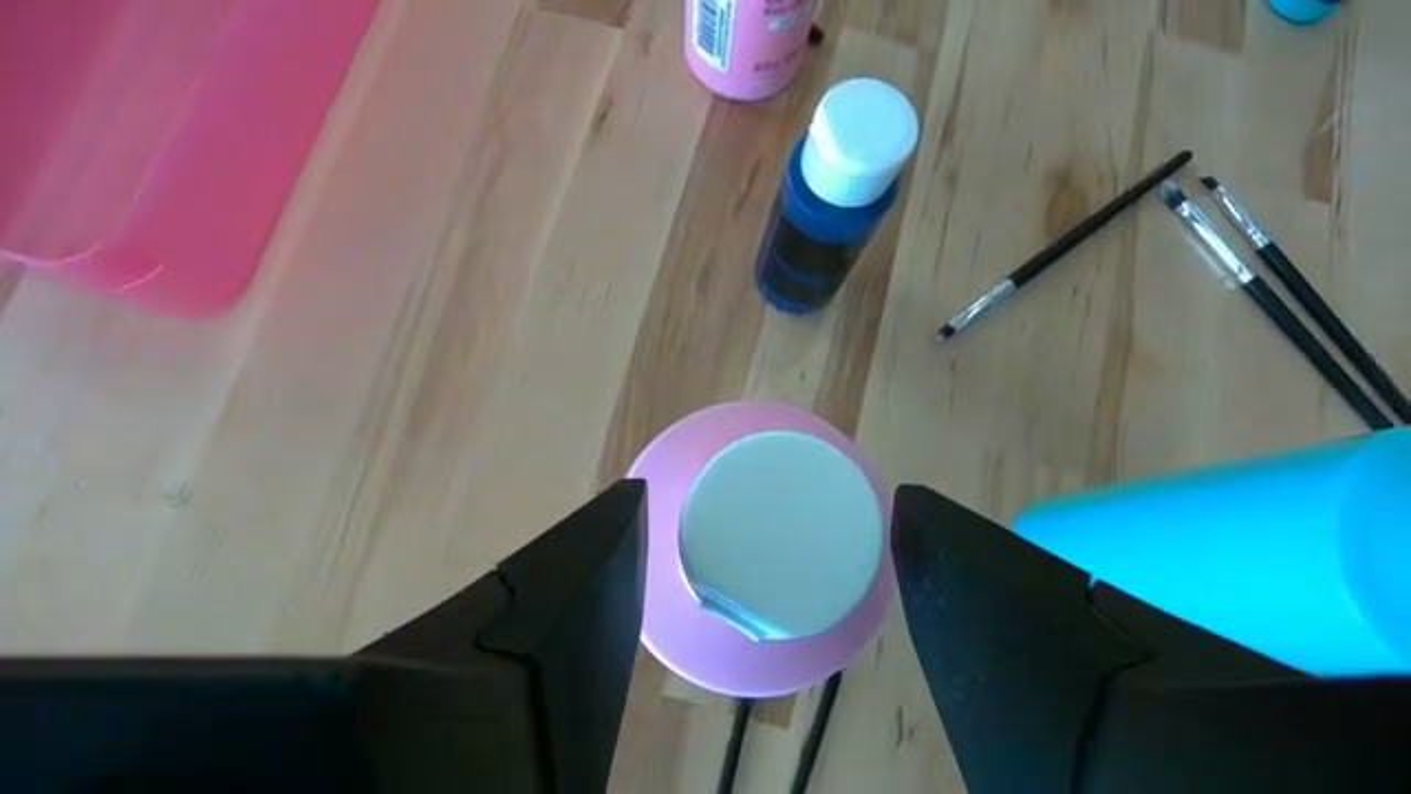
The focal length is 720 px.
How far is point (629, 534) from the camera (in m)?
0.088
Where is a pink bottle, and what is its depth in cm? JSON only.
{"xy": [746, 34], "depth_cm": 25.9}
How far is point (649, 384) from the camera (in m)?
0.265
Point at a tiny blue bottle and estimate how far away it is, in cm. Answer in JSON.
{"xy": [854, 151], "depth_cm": 18.1}
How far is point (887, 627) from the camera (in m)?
0.249
